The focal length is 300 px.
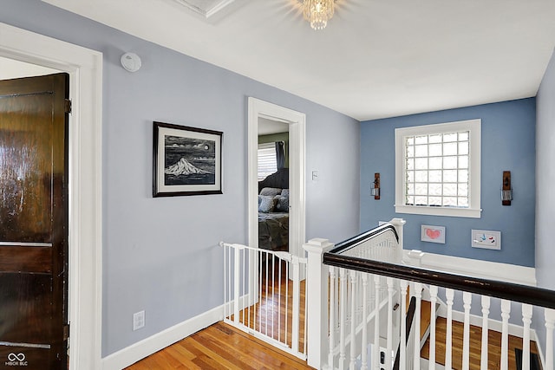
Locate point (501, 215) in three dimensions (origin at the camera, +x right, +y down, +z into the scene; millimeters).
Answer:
(2965, 402, 4016)

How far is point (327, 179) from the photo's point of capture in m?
4.42

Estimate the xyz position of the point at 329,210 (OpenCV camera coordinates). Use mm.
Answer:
(758, 370, 4461)

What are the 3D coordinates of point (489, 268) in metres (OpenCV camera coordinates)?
(2.85, 1.12, 4.09)

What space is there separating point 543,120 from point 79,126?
411 centimetres

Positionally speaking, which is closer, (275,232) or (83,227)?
(83,227)

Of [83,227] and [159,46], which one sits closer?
[83,227]

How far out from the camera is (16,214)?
2.01 metres

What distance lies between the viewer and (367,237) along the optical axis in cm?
254

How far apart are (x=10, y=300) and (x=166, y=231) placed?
105 centimetres

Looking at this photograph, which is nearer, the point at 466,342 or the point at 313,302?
the point at 466,342

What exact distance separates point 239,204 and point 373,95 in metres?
2.16

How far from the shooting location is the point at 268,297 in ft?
11.1

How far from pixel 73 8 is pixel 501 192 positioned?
4.84 meters

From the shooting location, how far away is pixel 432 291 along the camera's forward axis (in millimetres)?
1553

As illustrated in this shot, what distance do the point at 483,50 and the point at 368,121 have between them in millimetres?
2767

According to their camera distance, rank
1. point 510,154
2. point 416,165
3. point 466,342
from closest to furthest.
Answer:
1. point 466,342
2. point 510,154
3. point 416,165

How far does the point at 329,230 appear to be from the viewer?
14.6 feet

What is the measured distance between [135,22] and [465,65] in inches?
108

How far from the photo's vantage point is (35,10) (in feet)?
5.74

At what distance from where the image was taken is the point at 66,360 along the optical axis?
6.55ft

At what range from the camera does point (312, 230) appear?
4094 mm

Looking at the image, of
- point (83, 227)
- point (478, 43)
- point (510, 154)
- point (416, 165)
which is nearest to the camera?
point (83, 227)
